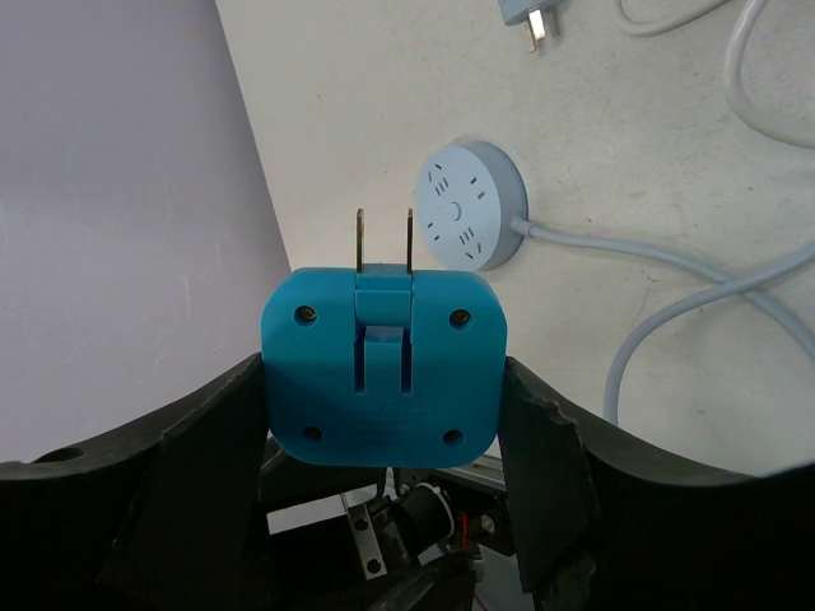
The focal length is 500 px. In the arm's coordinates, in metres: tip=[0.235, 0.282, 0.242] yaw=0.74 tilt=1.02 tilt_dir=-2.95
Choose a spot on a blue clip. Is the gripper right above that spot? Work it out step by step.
Blue clip: at (383, 355)
Spot straight below the gripper: (386, 368)
Error right in the picture ≈ 0.013 m
Error up in the picture ≈ 0.013 m
Picture right, in the arm's axes = (cos(yaw), sin(yaw)) = (cos(0.74), sin(0.74)) = (0.738, 0.674)
Picture up, in the arm's axes = (-sin(yaw), cos(yaw)) = (-0.674, 0.738)
Move = error right × picture right + error up × picture up = 0.013 × (0.738, 0.674) + 0.013 × (-0.674, 0.738) = (0.001, 0.018) m
Goal = tip + move = (0.235, 0.282) + (0.001, 0.018) = (0.236, 0.300) m
Distance to move = √(0.001² + 0.018²) = 0.018 m
Lined up (within 0.02 m)? 0.018 < 0.02, so yes
